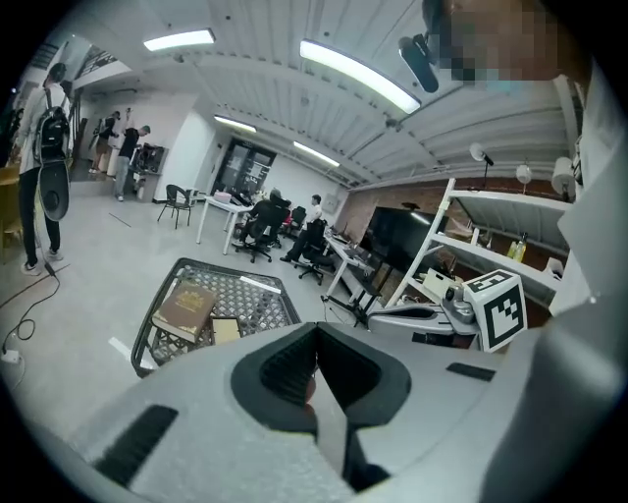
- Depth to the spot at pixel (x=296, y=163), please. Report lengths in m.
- approximately 4.58 metres
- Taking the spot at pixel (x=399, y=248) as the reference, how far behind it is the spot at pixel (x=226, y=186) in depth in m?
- approximately 0.56 metres
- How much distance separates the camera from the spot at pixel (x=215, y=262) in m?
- approximately 1.84 metres
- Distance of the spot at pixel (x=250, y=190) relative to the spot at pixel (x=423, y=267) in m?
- approximately 3.64 metres
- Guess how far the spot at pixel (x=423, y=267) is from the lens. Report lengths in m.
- approximately 1.18 metres
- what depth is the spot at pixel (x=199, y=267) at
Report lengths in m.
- approximately 0.67 metres
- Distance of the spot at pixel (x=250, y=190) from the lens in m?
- approximately 3.26 metres
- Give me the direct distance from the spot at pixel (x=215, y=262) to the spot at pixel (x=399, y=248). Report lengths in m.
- approximately 2.40 metres
